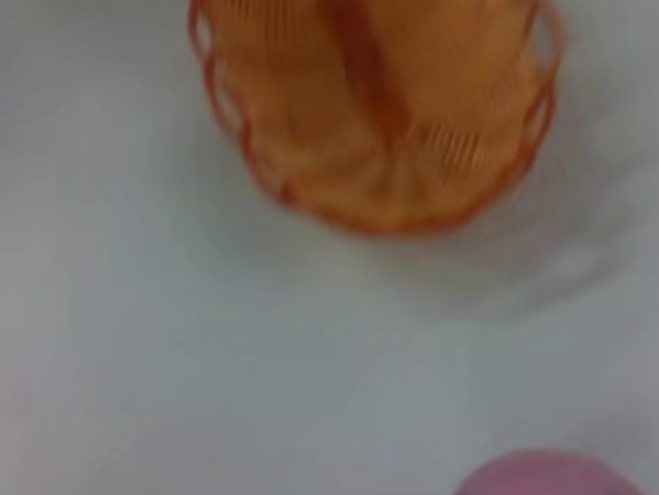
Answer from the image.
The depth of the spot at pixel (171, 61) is 35.0 centimeters.
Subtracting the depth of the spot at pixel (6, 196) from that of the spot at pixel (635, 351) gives -5.3 centimeters.
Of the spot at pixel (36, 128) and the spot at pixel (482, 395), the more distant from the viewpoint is the spot at pixel (36, 128).
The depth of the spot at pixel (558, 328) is 29.3 centimeters.
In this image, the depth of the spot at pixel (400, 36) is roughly 32.8 centimeters.
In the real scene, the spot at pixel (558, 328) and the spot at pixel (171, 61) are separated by 19.1 centimeters, point to point.
